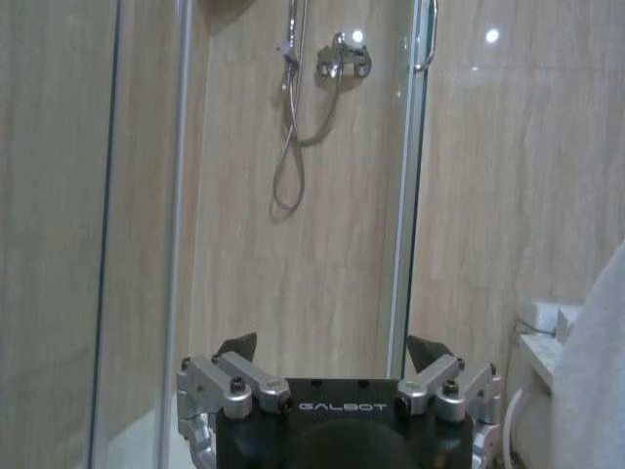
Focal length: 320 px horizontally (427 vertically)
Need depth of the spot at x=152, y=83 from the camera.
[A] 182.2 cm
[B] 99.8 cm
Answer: B
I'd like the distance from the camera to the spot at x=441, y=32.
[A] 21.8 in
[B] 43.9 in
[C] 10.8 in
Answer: B
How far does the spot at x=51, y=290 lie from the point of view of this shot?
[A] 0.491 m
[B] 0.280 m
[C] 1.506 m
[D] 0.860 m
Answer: A
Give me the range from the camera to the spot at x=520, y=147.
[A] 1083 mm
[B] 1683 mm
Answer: A
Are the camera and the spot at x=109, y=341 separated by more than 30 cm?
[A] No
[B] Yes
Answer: B
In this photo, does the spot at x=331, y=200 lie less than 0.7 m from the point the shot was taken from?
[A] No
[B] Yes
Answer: A
